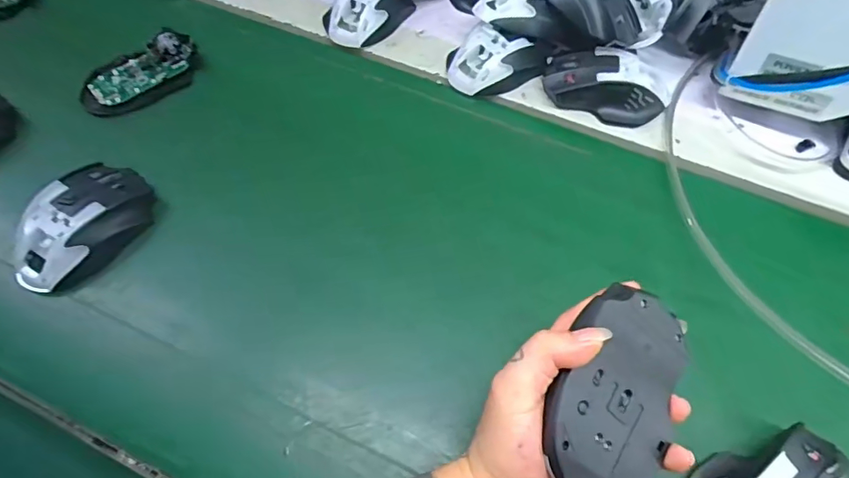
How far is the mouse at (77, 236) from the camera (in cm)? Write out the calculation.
Edge pixels: (16, 281), (136, 171)
Physical size: about 13.3 cm
Size in pixels = sqrt((136 - 16)^2 + (281 - 171)^2) = 163 px
Focal length: about 520 px
Distance = focal length * physical size / size in pixels = 520 * 13.3 / 163 = 42.4 cm
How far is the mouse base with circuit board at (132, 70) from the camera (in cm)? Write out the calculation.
Edge pixels: (86, 110), (195, 44)
Physical size: about 12.5 cm
Size in pixels = sqrt((195 - 86)^2 + (110 - 44)^2) = 127 px
Distance = focal length * physical size / size in pixels = 520 * 12.5 / 127 = 51.2 cm
